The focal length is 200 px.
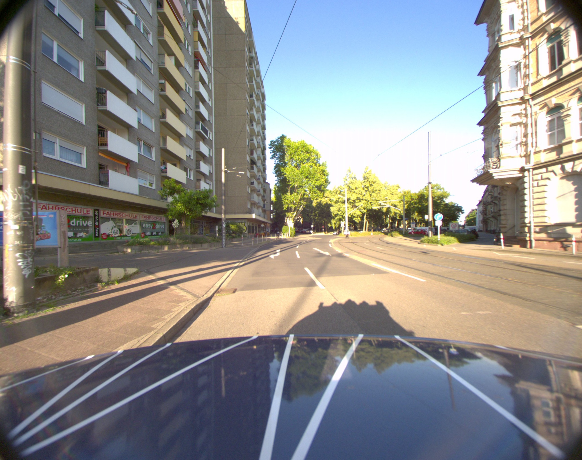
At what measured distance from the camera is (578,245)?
1043cm

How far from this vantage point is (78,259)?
10695 millimetres

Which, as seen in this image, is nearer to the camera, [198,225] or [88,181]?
[88,181]

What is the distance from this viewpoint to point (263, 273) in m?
8.24

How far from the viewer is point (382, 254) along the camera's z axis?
35.9ft

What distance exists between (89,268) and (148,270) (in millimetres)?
2836

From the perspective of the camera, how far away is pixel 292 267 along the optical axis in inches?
359

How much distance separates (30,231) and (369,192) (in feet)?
171

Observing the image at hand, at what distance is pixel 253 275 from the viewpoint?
7.76 meters

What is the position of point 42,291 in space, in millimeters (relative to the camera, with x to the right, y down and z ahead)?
(-5267, 1244, 4309)

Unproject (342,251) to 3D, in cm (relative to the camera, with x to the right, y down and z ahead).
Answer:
(309, 119, 1258)

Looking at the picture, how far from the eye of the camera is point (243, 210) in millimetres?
34885

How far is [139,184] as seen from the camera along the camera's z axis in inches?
714

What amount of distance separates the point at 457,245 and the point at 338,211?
35.2 meters

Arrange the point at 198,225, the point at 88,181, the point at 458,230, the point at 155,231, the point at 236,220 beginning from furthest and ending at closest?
the point at 236,220 > the point at 198,225 > the point at 458,230 > the point at 155,231 > the point at 88,181

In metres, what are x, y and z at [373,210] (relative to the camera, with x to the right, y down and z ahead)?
(23.90, -6.37, 59.79)

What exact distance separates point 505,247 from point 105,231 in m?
26.4

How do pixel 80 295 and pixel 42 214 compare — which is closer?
pixel 80 295

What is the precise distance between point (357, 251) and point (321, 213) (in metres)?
59.8

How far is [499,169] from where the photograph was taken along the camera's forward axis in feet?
42.5

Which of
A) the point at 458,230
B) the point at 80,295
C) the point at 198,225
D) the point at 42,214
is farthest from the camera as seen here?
the point at 198,225

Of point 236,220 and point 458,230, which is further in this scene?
point 236,220

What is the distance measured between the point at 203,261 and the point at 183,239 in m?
6.14
